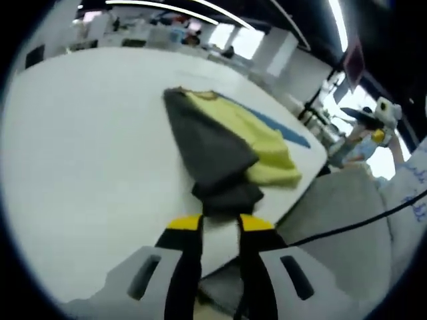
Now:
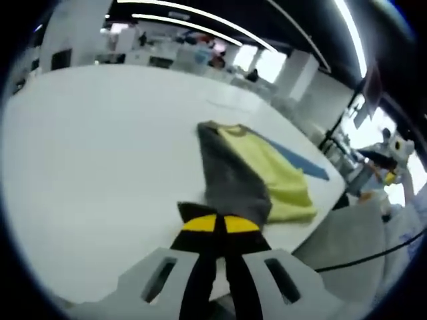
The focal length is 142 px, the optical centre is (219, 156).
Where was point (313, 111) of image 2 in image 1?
[292, 86]
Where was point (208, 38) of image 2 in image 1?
[183, 18]
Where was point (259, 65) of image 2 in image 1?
[235, 42]
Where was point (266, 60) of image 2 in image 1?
[243, 37]
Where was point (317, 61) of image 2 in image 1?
[297, 38]
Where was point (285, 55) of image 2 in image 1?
[263, 33]
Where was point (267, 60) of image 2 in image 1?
[244, 37]
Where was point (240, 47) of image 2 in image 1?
[216, 25]
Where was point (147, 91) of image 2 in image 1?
[117, 67]
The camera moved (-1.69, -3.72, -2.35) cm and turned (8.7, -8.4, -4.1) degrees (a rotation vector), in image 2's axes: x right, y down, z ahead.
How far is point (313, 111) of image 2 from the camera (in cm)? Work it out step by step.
Same point in image 1: (292, 86)
Lens distortion: too large to triangulate
Depth by eye ≈ 393.2 cm
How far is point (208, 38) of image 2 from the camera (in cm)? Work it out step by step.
Same point in image 1: (183, 18)
Lens distortion: too large to triangulate
Depth by eye ≈ 453.1 cm
